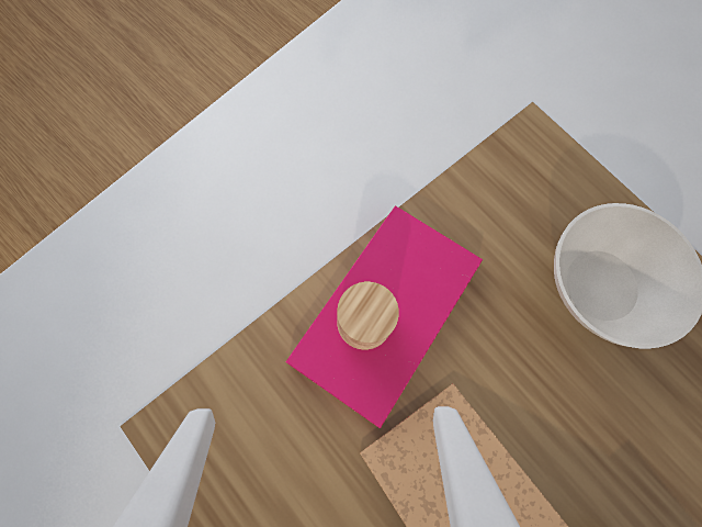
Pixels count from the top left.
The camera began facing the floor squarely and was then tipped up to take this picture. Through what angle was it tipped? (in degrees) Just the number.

17

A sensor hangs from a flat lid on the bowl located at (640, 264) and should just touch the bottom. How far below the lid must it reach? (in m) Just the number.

0.027

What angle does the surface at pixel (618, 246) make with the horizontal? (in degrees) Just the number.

48

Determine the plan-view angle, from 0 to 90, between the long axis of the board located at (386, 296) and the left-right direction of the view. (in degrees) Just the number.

56

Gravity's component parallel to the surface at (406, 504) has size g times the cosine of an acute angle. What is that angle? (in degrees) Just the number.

76

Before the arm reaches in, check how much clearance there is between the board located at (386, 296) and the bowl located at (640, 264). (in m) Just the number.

0.038

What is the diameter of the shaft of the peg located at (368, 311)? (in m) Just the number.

0.030

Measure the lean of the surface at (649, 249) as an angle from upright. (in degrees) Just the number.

36

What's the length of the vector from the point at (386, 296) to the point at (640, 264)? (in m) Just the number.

0.162

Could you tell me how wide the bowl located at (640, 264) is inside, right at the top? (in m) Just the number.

0.077

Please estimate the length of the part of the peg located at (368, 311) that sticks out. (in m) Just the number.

0.030

